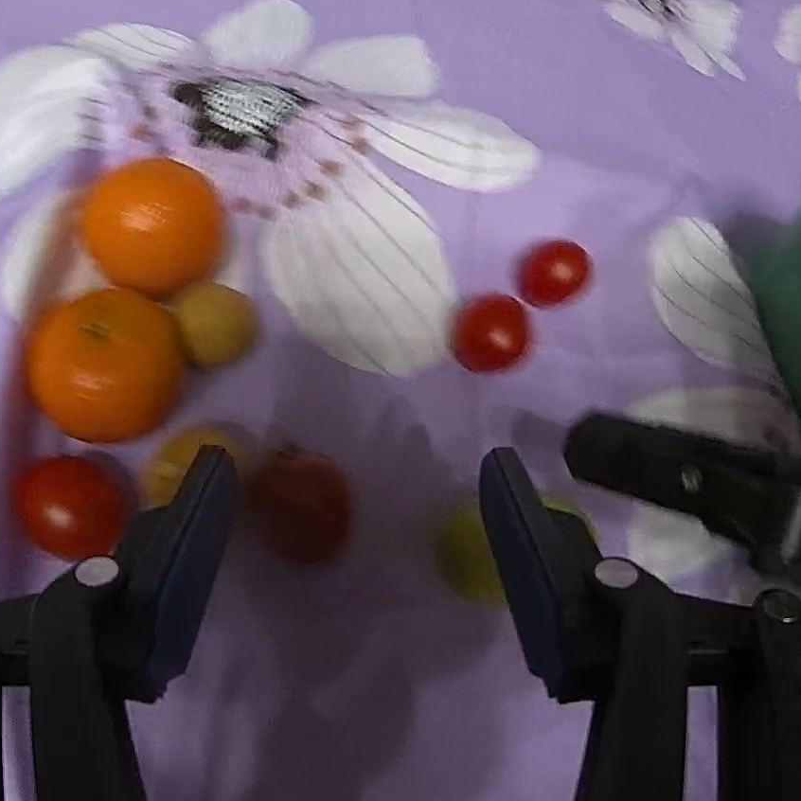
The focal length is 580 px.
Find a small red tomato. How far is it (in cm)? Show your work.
Position in the image: (494, 321)
Edges: (491, 294), (491, 371)
Apparent span = 371 - 294 = 77 px
Physical span ≈ 2.6 cm
Distance from the camera = focal length × physical span / apparent span = 580 × 2.6 / 77 = 19.6 cm
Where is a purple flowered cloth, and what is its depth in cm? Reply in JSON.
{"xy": [447, 8], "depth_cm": 33.7}
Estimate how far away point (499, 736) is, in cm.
13.1
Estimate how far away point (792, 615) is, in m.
0.061
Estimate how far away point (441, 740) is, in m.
0.128
